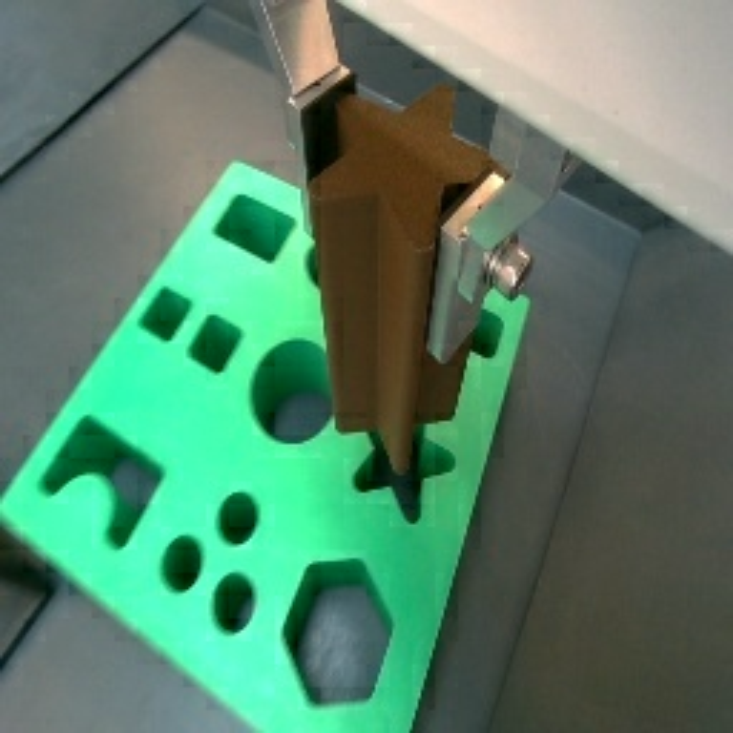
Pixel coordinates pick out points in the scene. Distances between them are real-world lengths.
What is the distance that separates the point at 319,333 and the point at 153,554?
0.427 feet

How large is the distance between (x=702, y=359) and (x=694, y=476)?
6.3 centimetres

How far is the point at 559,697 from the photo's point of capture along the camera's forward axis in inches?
8.58

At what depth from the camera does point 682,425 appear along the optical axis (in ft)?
0.816

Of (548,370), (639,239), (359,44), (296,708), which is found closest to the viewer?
(296,708)

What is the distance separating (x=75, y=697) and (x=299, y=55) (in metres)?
0.279

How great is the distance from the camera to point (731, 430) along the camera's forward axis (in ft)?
0.743

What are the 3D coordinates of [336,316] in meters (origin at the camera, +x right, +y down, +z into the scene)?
(-0.007, -0.012, 0.143)

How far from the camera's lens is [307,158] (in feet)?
0.464

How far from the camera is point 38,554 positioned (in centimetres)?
27.8

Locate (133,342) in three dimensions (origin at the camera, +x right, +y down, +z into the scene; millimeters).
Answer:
(-141, -11, 278)

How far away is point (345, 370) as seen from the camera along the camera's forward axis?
0.523ft

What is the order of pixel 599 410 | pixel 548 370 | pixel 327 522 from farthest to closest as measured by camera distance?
pixel 548 370 > pixel 599 410 > pixel 327 522

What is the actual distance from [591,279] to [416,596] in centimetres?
25.6

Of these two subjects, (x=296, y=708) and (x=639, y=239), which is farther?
(x=639, y=239)

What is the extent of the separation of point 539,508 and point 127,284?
335mm

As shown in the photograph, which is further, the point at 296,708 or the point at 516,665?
the point at 516,665

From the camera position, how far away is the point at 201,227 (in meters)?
0.316

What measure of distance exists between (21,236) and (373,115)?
0.388 metres

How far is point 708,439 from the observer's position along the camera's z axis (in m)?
0.233

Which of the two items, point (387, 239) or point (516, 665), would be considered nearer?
point (387, 239)

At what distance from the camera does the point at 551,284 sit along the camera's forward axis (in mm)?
359

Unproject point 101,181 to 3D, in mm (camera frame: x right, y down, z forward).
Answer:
(-237, -128, 409)
